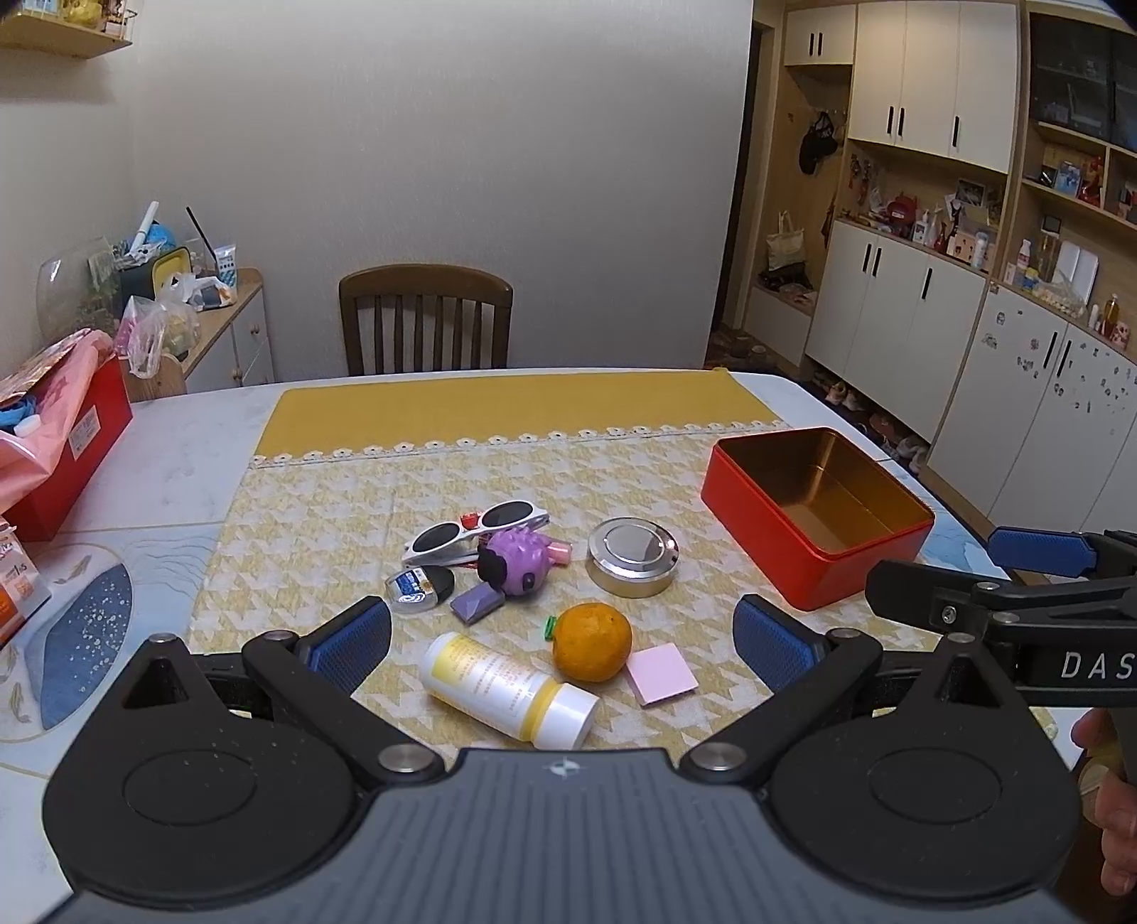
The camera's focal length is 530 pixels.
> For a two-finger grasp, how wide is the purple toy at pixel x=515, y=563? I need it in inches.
About 2.1 inches.
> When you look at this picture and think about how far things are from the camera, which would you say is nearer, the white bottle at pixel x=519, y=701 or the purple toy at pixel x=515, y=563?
The white bottle.
